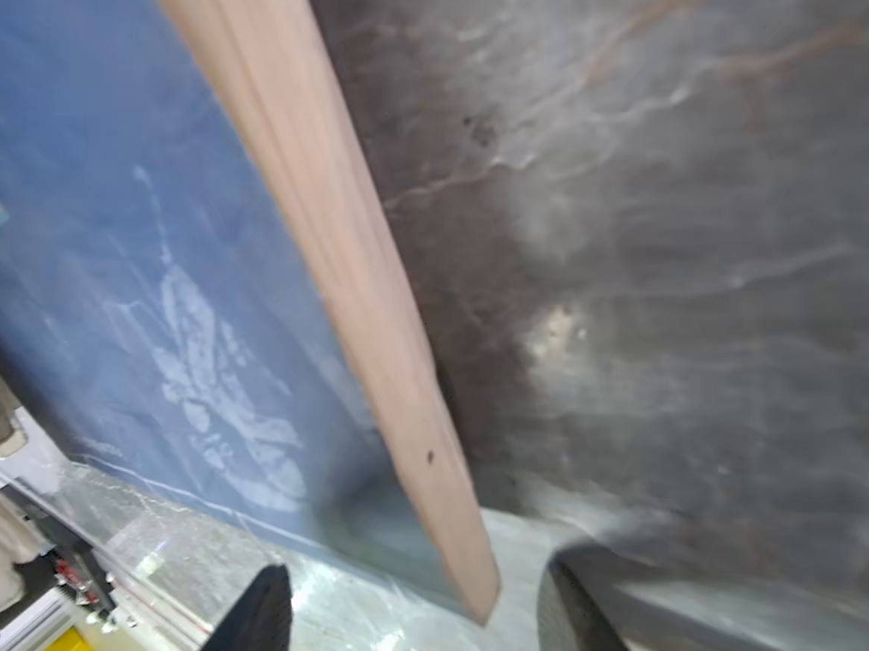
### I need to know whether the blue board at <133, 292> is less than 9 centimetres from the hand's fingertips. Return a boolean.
True

